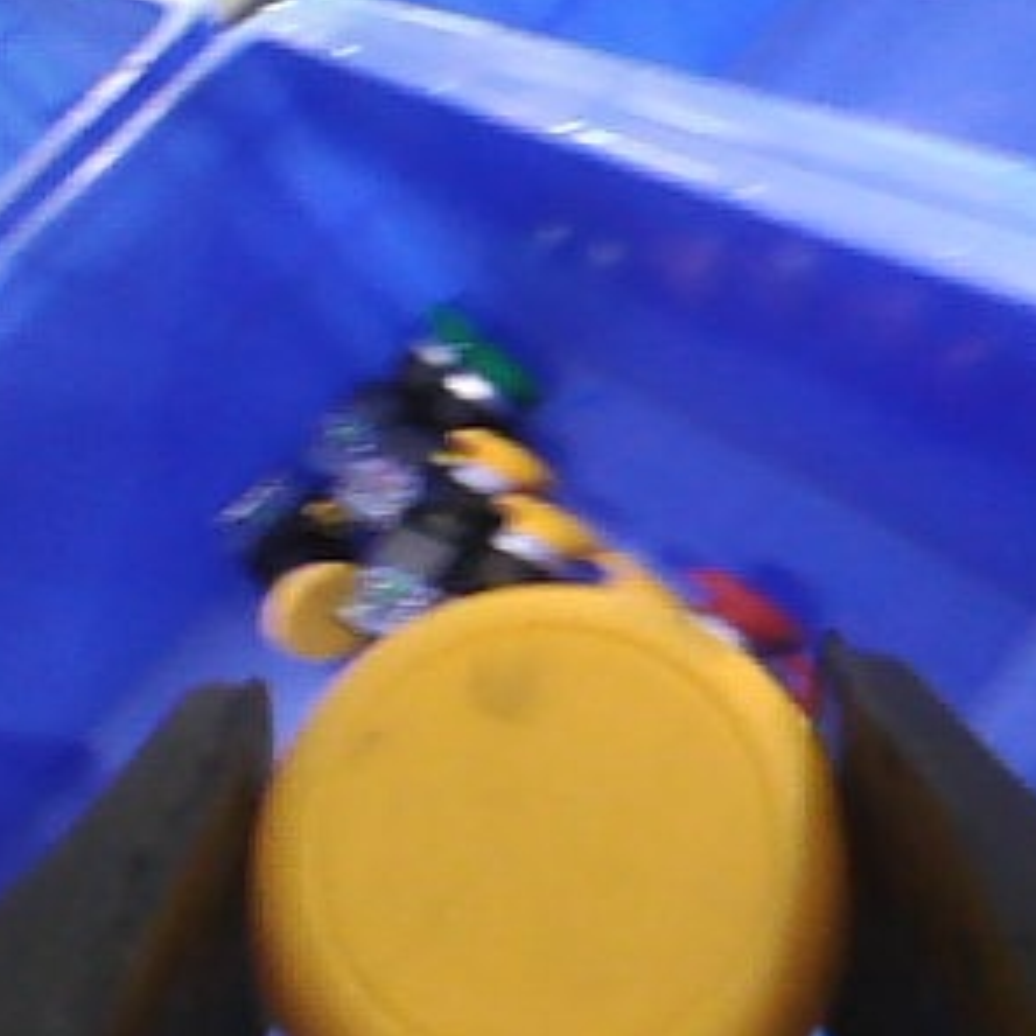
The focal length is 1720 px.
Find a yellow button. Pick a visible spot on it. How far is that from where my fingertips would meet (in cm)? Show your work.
Where the fingertips would meet: pixel (555, 800), depth ≈ 11.7 cm
Yellow button: pixel (547, 838), depth ≈ 10.7 cm
Forward = object depth - fingertip depth = 10.7 - 11.7 = -1.0 cm
Right of the fingertips ≈ -0.1 cm
Down from the fingertips ≈ 0.0 cm
Distance = √(forward² + right² + down²) = √((-1.0)² + (-0.1)² + 0.0²) = 1.0 cm
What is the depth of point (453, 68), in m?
0.497
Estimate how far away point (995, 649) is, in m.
0.463
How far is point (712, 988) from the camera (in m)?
0.102
